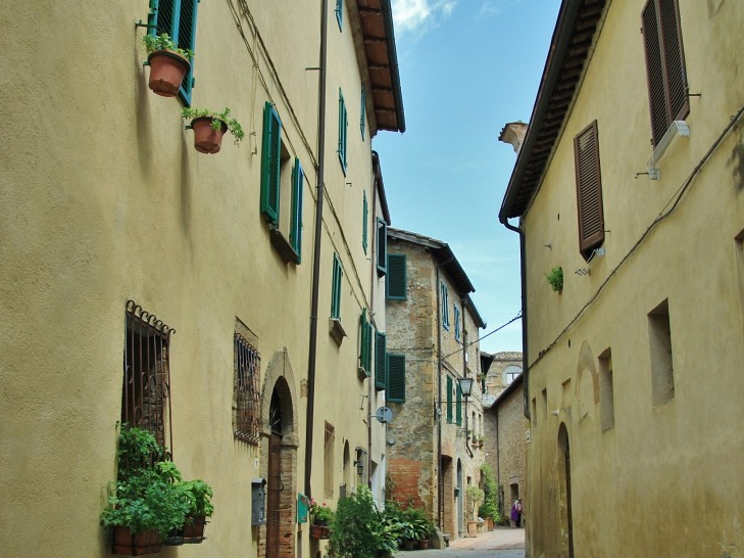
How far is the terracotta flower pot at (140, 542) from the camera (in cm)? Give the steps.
Edges: (111, 540), (163, 543)
True size ≈ 23.2 cm
Apparent size = √((163 − 111)² + (543 − 540)²) = 52 px
Focal length ≈ 810 px
Depth = focal length × true size ÷ apparent size = 810 × 23.2 ÷ 52 = 361.4 cm
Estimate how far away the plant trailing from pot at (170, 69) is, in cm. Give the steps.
Edges: (166, 35), (167, 97)
True size ≈ 30.6 cm
Apparent size = √((167 − 166)² + (97 − 35)²) = 62 px
Depth = focal length × true size ÷ apparent size = 810 × 30.6 ÷ 62 = 399.8 cm
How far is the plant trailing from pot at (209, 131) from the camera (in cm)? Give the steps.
Edges: (186, 127), (242, 127)
True size ≈ 32.4 cm
Apparent size = 242 − 186 = 56 px
Depth = focal length × true size ÷ apparent size = 810 × 32.4 ÷ 56 = 468.6 cm
